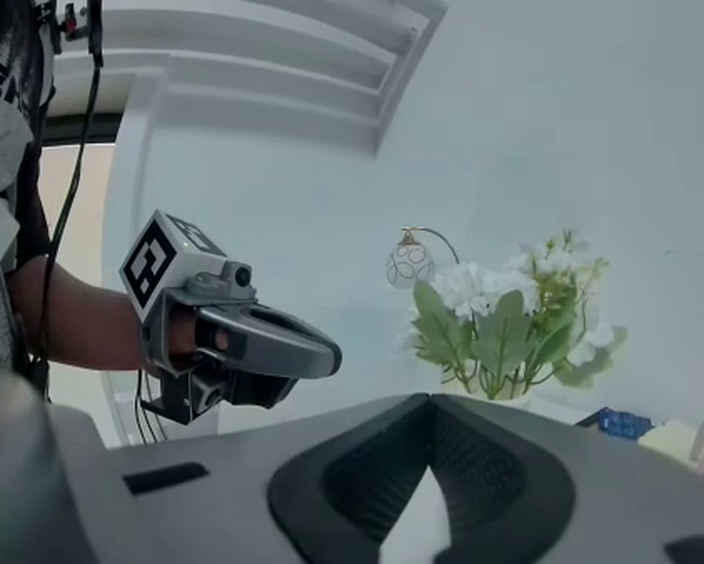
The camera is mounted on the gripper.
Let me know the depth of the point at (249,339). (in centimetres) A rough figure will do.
About 17 cm.
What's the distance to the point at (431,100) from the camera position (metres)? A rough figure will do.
0.72 m from the camera.
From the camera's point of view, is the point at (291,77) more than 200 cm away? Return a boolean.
false
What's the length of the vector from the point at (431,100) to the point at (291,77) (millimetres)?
Roughly 655 mm in a straight line.
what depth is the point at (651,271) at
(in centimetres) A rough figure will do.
It's roughly 22 cm from the lens.
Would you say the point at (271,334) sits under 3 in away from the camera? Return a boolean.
false
